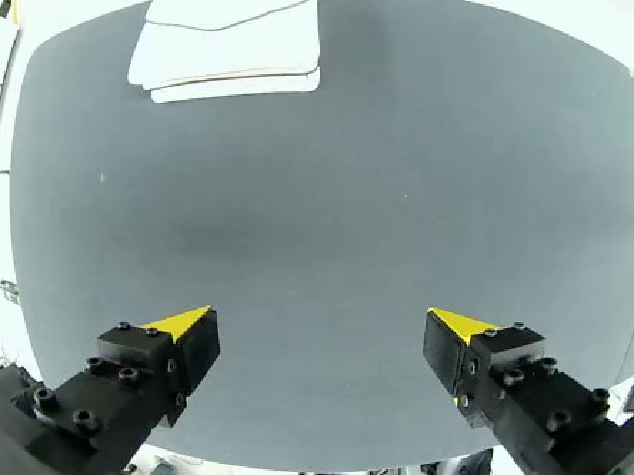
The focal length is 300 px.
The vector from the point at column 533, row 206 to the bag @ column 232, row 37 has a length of 39.7 cm.
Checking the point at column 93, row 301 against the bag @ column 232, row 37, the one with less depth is the bag @ column 232, row 37.
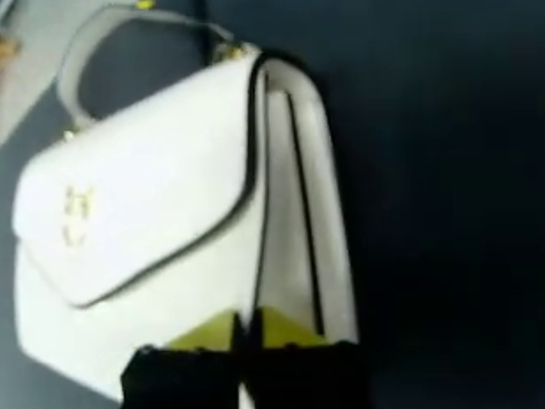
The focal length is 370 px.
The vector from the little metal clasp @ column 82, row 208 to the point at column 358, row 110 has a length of 13.7 cm.
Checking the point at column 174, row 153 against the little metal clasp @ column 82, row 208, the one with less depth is the point at column 174, row 153.
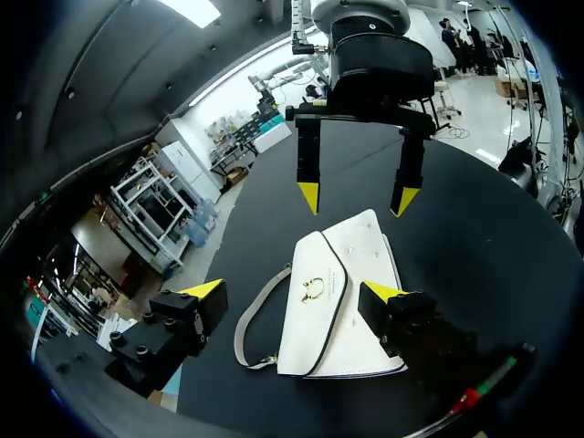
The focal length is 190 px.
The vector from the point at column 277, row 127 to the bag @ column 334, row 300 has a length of 167.3 cm.
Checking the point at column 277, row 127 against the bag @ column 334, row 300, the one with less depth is the bag @ column 334, row 300.
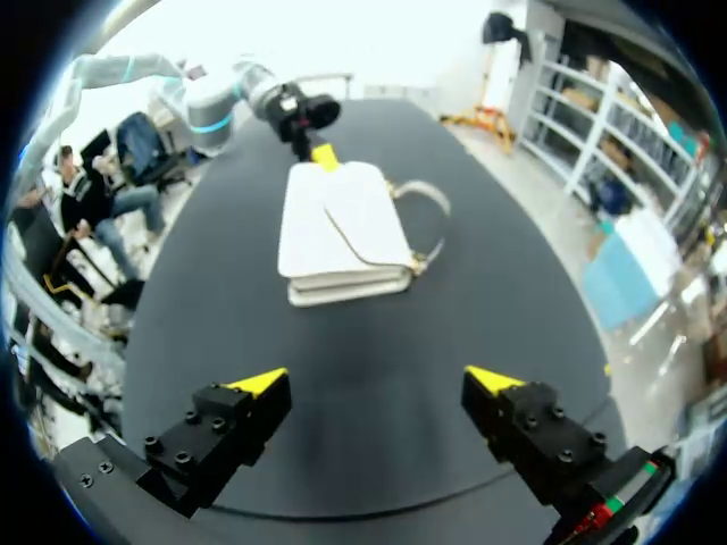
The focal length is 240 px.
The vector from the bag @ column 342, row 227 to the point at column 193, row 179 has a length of 272.2 cm.
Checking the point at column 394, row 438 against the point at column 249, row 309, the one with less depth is the point at column 394, row 438.
